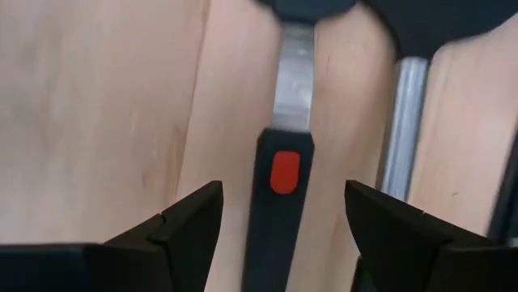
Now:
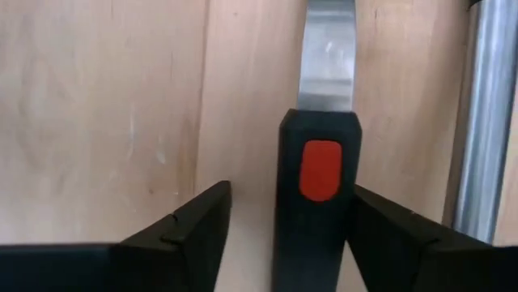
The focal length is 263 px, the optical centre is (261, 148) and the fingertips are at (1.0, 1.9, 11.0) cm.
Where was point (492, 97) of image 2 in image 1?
[405, 132]
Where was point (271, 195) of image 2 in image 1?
[247, 188]
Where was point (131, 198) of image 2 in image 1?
[127, 183]
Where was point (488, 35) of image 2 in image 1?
[405, 85]
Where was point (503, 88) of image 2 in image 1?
[412, 124]
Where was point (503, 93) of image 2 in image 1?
[412, 129]
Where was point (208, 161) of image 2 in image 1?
[192, 158]
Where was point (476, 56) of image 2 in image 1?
[396, 99]
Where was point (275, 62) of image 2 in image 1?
[252, 90]
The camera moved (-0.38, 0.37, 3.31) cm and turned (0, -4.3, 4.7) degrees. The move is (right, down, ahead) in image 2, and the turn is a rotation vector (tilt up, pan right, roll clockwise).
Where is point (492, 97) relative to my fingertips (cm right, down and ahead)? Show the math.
Same point in image 1: (405, 132)
Lens distortion: small
Without the rotation = (405, 132) rotated by (0, 4.3, -4.7) degrees = (430, 118)
Shift in x = 430 - 492 = -62 px
Pixels from centre = 430 - 261 = 169 px
Depth = (focal length * move right - pixels from centre * move ahead) / shift = (263 * (-0.38) - 169 * 3.31) / (-62) = (-99.94 - 559.39) / (-62) = -659.33 / (-62) = 10.6 cm
Right of the camera ≈ 9.5 cm
Down from the camera ≈ -2.1 cm
From the fingertips = (right, down, depth) - fingertips = (9.5, -2.1, 10.6) - (1.0, 1.9, 11.0) = (8.5, -4.0, -0.4) cm
If I closed now, would that point be between the fingertips? no
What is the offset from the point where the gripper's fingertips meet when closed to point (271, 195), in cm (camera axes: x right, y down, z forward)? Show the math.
Same point in image 1: (247, 188)
Lens distortion: small
Without the rotation = (247, 188) rotated by (0, 4.3, -4.7) degrees = (270, 188)
Shift in y = 188 - 195 = -7 px, too small to triangulate
Depth ≈ 11.8 cm
Right of the camera = (x - centre x) * depth / focal length = (271 - 261) * 11.8 / 263 = 0.4 cm
Down from the camera = (y - centre y) * depth / focal length = (195 - 148) * 11.8 / 263 = 2.1 cm
From the fingertips = (right, down, depth) - fingertips = (0.4, 2.1, 11.8) - (1.0, 1.9, 11.0) = (-0.6, 0.2, 0.8) cm
If I closed now, would that point be between the fingertips? maybe
